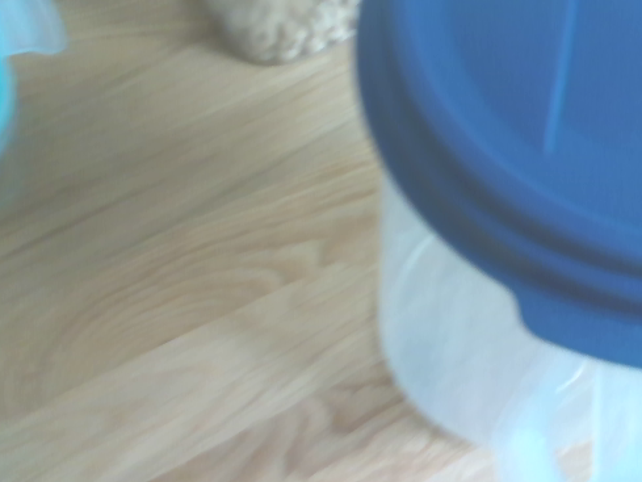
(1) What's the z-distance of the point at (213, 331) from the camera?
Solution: 32.6 centimetres
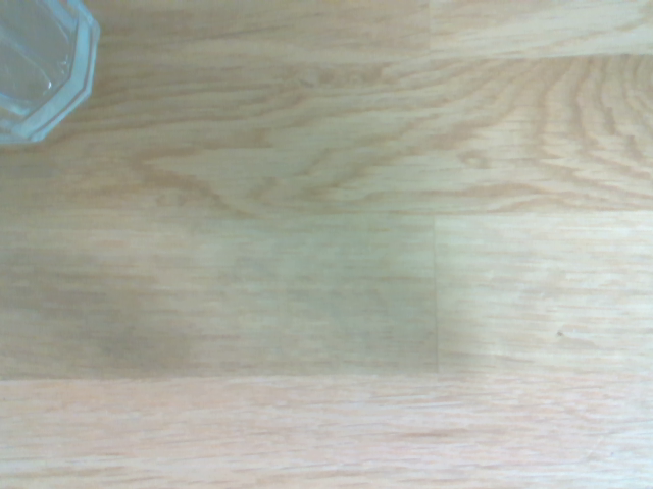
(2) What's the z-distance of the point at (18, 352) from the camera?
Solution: 21.8 centimetres
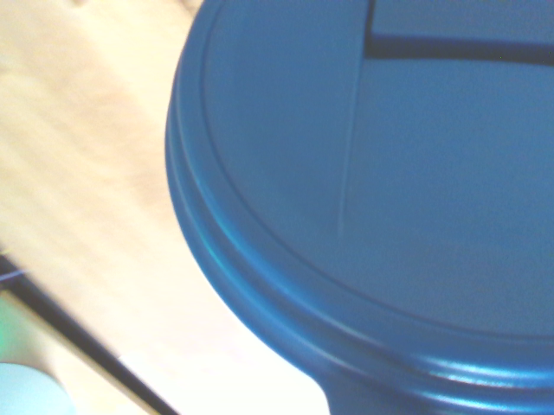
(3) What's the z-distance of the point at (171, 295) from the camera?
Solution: 40.5 centimetres
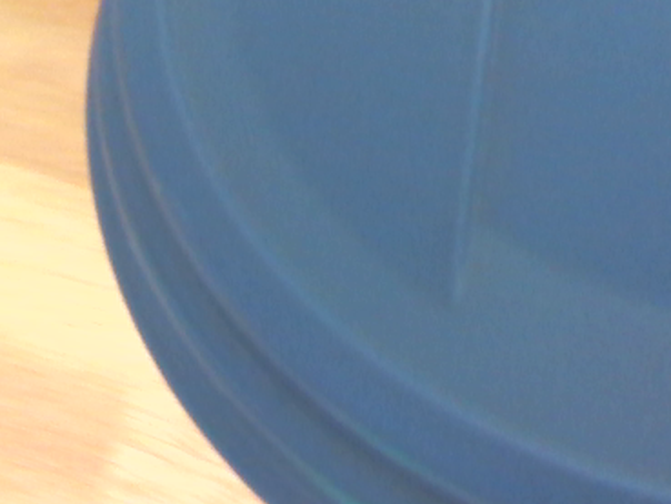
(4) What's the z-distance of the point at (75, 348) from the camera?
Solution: 36.9 centimetres
